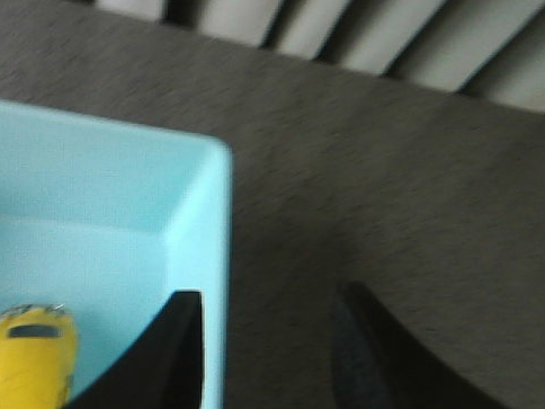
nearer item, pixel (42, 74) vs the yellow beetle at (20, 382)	The yellow beetle at (20, 382).
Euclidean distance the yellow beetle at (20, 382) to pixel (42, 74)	0.24 m.
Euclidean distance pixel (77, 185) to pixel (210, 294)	0.12 m.
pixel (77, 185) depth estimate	0.35 m.
